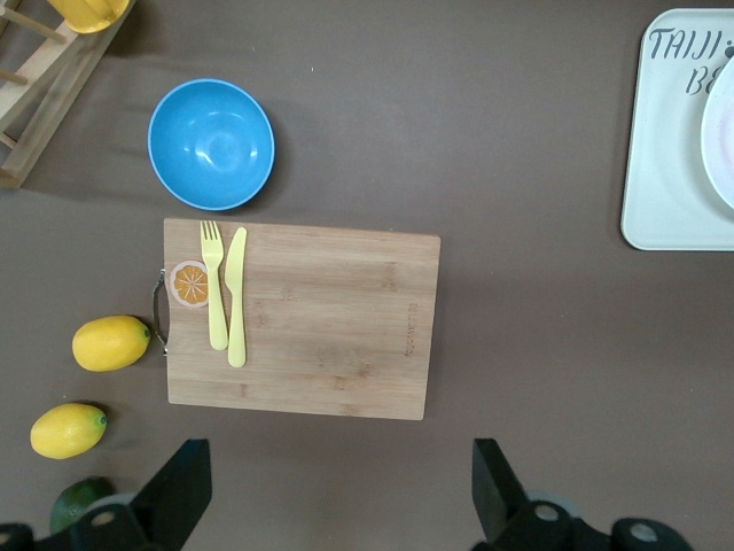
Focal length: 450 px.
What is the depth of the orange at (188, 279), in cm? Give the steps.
True span: about 5.5 cm
Edge pixels: (188, 261), (188, 305)
Span in pixels = 305 - 261 = 44 px
Depth = focal length * true span / span in pixels = 450 * 5.5 / 44 = 56.2 cm
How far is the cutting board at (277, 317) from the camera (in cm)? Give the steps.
True span: about 32.1 cm
Edge pixels: (170, 310), (431, 328)
Span in pixels = sqrt((431 - 170)^2 + (328 - 310)^2) = 262 px
Depth = focal length * true span / span in pixels = 450 * 32.1 / 262 = 55.1 cm
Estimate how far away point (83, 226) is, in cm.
53.5
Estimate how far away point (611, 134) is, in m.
0.52
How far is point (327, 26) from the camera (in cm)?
49.4
